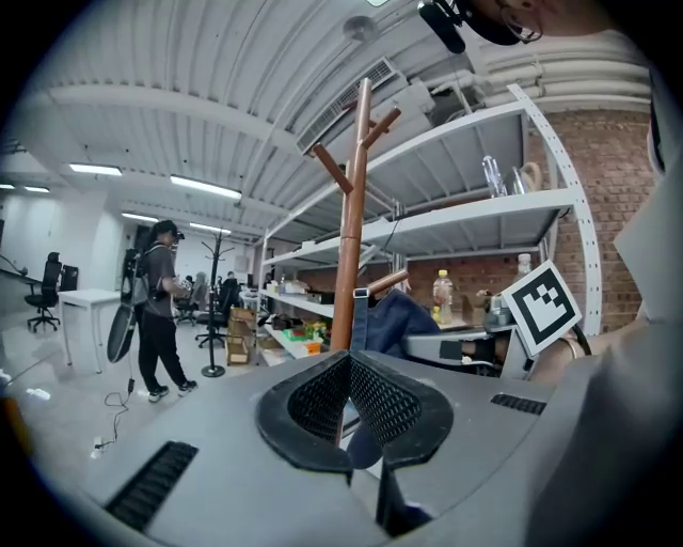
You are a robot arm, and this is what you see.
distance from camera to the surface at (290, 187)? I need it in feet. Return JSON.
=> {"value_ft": 8.7}
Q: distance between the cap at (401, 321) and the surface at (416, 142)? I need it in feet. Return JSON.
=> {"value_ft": 2.7}
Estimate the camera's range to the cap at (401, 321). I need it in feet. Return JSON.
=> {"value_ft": 0.7}
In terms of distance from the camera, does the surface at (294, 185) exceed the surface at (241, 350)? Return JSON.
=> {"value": true}
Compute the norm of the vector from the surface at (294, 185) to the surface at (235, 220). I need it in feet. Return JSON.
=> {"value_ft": 8.8}
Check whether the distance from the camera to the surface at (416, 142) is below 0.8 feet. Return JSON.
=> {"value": false}
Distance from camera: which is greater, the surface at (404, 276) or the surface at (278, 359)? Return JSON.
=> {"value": "surface at (278, 359)"}
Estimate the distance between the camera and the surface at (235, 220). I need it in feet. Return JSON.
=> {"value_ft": 13.2}
